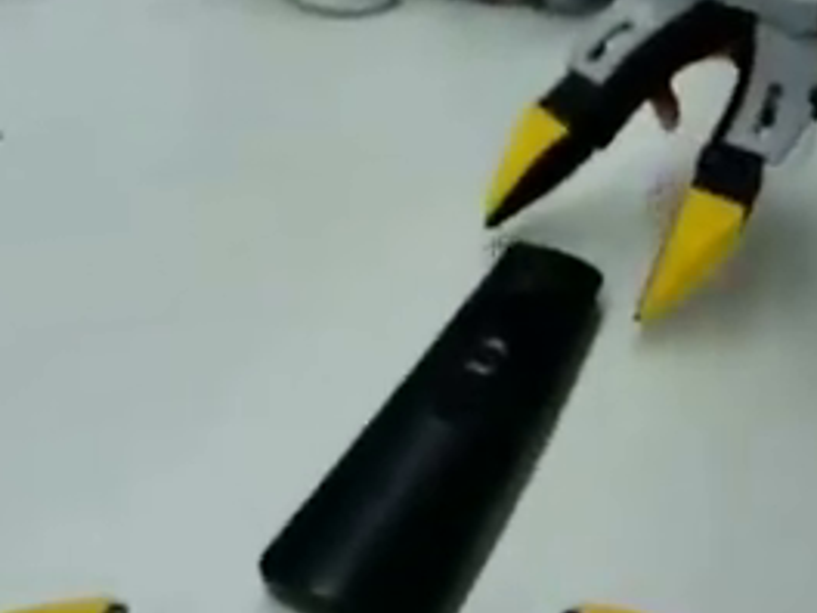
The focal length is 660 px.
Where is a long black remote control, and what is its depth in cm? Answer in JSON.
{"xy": [385, 552], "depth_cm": 13.3}
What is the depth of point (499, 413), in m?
0.17
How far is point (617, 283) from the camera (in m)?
0.24
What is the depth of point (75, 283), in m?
0.22
